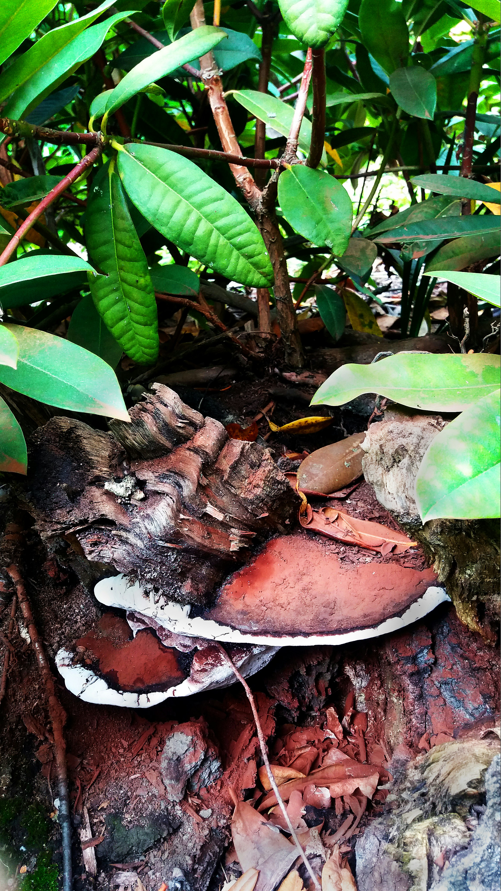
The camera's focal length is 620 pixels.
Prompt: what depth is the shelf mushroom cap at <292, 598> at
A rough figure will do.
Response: around 448 millimeters

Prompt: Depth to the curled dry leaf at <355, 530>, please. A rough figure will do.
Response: around 478 millimeters

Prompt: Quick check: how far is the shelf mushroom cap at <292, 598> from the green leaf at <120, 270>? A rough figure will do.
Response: around 269 millimeters

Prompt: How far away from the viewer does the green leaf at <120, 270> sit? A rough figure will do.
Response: around 449 millimeters

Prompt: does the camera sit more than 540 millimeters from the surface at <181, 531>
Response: no

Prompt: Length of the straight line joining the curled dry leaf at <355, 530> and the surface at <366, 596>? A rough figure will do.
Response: around 55 millimeters

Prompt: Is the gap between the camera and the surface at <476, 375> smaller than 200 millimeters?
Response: no

